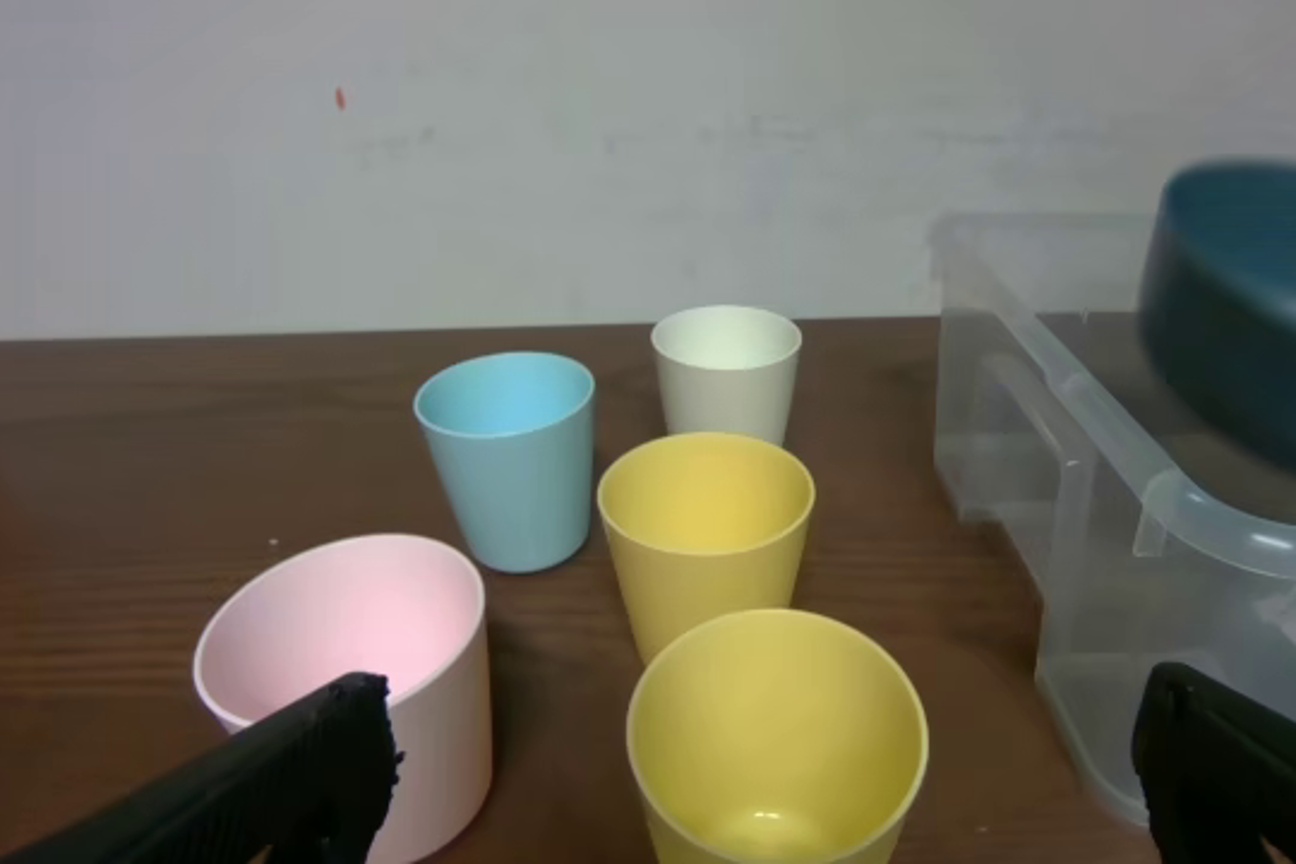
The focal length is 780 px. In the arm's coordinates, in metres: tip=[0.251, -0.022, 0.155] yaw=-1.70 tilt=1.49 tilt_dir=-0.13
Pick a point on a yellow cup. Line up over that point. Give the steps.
Yellow cup: pixel (776, 735)
Where the gripper would land: below the picture
Gap right in the picture ≈ 0.014 m
Gap up in the picture ≈ 0.095 m
Picture right, in the arm's axes = (cos(yaw), sin(yaw)) = (cos(-1.70), sin(-1.70)) = (-0.129, -0.992)
Picture up, in the arm's axes = (-sin(yaw), cos(yaw)) = (0.992, -0.129)
Move = gap right × picture right + gap up × picture up = 0.014 × (-0.129, -0.992) + 0.095 × (0.992, -0.129) = (0.092, -0.026) m
Target = tip + move = (0.251, -0.022) + (0.092, -0.026) = (0.343, -0.048) m
Length of the move = √(0.092² + (-0.026)²) = 0.096 m
Lined up to begin with (within 0.02 m)? 0.096 ≥ 0.02, so no
